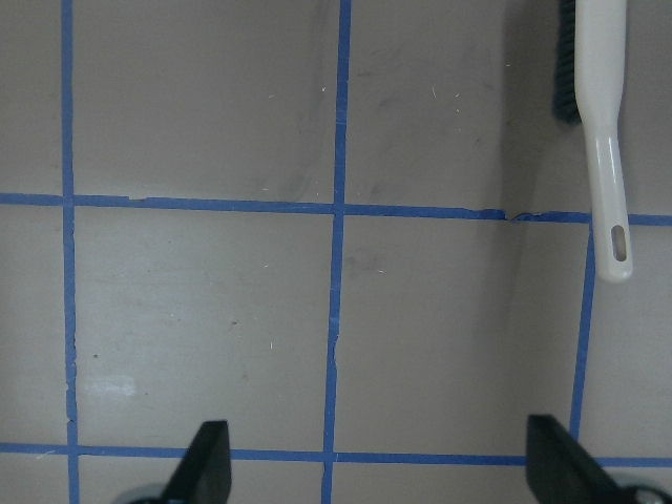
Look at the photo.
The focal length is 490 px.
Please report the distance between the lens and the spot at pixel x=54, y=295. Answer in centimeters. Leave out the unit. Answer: 44.7
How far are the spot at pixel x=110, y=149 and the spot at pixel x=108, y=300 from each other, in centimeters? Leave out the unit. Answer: 13.7
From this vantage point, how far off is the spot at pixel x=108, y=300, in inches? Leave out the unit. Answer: 17.7
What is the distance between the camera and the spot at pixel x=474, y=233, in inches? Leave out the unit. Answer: 17.7
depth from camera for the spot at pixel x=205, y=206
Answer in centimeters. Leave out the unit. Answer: 44.1
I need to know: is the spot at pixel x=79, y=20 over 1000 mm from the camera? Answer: no
